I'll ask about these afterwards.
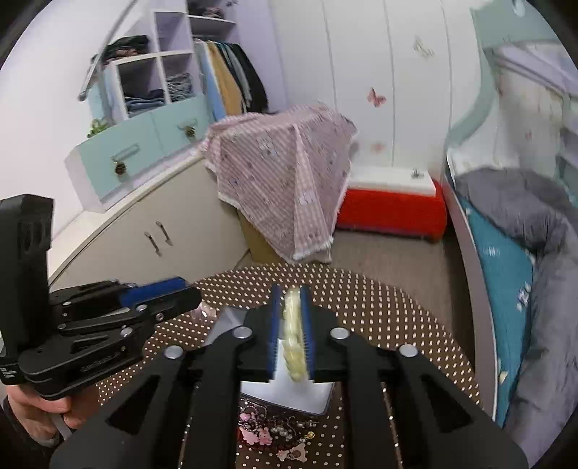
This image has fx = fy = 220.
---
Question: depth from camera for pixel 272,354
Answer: Around 68 mm.

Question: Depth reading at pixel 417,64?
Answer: Roughly 891 mm.

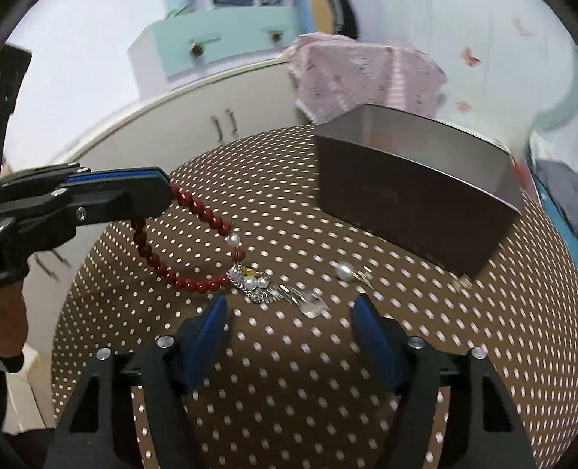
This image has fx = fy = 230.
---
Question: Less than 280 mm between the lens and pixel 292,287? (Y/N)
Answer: Y.

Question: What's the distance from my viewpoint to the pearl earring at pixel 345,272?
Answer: Looks like 148 mm.

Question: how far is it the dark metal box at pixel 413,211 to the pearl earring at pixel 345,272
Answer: roughly 59 mm

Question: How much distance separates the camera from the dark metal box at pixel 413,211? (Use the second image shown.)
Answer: Its depth is about 128 mm.

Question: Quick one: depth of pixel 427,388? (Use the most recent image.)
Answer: About 49 mm from the camera.

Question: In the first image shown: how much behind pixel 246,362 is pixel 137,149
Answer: Pixel 137,149 is 654 mm farther back.

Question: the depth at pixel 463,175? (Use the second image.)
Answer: Roughly 95 mm from the viewpoint.

